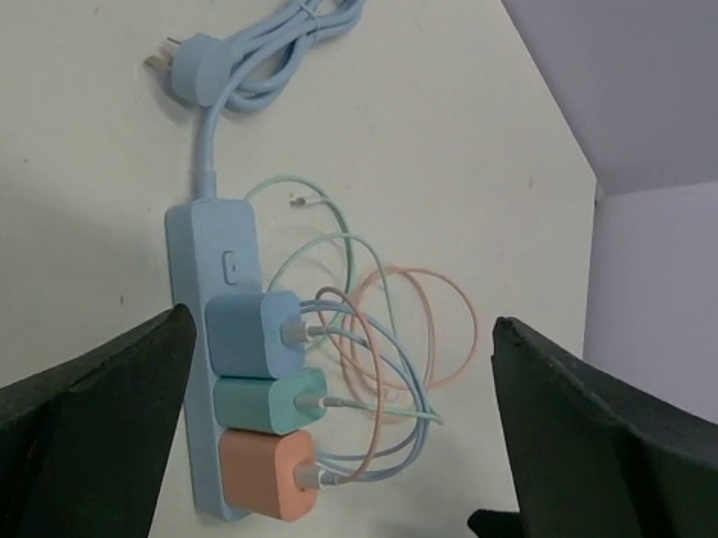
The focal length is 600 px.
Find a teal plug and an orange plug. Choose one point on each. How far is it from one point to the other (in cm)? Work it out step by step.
Teal plug: at (269, 403), depth: about 28.6 cm
Orange plug: at (272, 477), depth: about 29.1 cm
Gap in the image plane: about 3.8 cm
Depth gap = 29.1 - 28.6 = 0.5 cm
Straight-line distance = sqrt(gap in the image plane^2 + depth gap^2) = sqrt(3.8^2 + 0.5^2) = 3.8 cm
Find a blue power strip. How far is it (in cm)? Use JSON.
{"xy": [203, 252], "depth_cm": 31.3}
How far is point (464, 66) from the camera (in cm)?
62.7
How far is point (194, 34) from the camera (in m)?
0.350
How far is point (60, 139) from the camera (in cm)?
28.4
